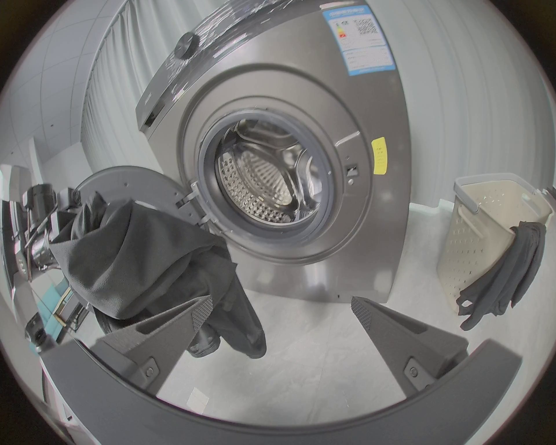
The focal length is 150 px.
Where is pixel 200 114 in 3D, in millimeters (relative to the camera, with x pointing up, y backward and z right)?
(224, -249, -162)

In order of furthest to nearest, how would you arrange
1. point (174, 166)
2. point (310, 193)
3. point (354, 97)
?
point (310, 193)
point (174, 166)
point (354, 97)

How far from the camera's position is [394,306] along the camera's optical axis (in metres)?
0.389

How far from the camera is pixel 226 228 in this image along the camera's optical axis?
447 millimetres

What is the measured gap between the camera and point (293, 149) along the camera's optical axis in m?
0.498

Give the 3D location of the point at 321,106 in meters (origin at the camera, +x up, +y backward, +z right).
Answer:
(0.170, -0.184, 0.064)

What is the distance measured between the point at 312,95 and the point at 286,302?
25.47 inches

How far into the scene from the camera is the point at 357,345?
345 mm

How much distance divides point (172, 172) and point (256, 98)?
1.055 feet

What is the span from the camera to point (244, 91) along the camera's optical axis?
202mm

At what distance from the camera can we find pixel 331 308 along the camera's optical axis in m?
0.483

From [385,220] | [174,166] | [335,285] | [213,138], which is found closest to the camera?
[385,220]

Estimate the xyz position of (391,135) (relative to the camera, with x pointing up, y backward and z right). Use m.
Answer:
(0.125, -0.167, 0.162)

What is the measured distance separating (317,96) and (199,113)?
0.237 meters

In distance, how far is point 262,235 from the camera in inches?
16.57

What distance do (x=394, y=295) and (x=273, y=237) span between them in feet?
1.572

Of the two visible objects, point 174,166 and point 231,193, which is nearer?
point 174,166

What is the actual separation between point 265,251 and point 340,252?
209mm

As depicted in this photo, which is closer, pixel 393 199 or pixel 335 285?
pixel 393 199

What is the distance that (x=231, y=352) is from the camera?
17.52 inches

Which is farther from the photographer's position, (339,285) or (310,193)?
(310,193)

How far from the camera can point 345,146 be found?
20.9 cm

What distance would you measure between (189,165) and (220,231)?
218 mm
